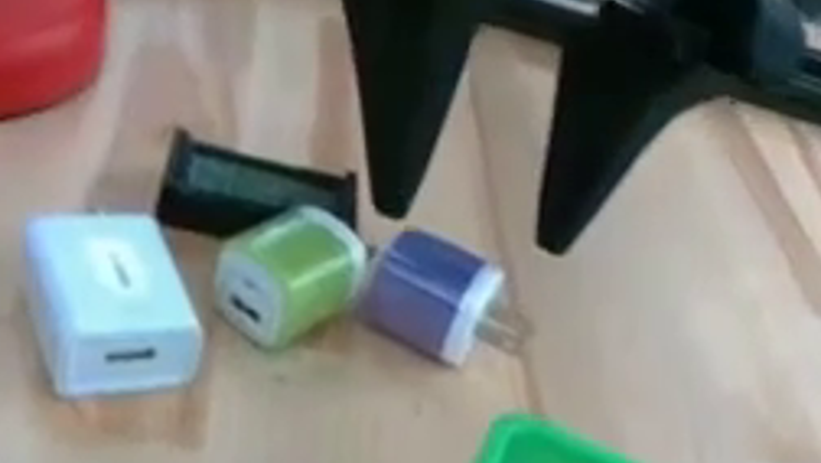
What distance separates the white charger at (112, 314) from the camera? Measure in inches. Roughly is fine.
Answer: roughly 11 inches
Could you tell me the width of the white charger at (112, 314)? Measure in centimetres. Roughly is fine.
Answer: roughly 4 centimetres
